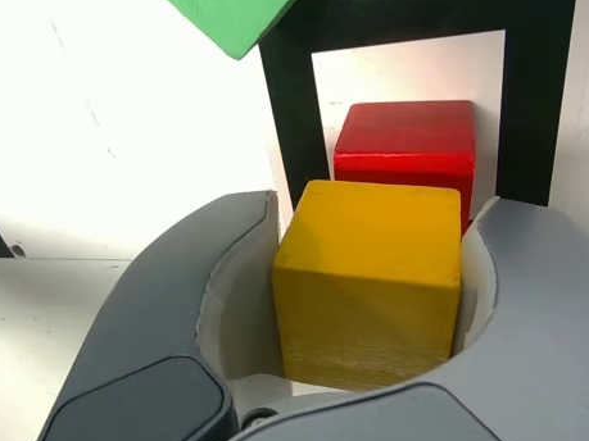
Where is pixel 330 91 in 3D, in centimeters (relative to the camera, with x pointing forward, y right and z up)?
(18.0, 1.3, 4.6)

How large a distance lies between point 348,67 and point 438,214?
0.078 m

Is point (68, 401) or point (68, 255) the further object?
point (68, 255)

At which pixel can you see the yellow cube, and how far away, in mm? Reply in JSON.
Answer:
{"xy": [372, 280], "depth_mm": 103}

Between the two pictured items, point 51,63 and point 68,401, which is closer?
point 68,401

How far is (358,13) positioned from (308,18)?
0.054ft

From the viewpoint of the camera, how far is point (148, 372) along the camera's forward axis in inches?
2.86

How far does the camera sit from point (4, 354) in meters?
0.342

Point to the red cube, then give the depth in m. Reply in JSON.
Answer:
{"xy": [404, 141], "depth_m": 0.149}

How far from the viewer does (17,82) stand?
0.208 metres

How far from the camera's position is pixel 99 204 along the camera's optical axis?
0.238 m

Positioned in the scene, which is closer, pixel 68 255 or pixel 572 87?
pixel 572 87

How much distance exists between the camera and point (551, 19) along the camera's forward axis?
152 mm

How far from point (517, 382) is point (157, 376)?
0.049 metres

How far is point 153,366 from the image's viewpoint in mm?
73

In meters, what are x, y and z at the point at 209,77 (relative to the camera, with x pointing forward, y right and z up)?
(0.187, -0.032, 0.053)

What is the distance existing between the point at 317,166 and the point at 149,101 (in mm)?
71

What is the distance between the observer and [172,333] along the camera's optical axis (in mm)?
79

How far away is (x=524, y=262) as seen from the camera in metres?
0.085
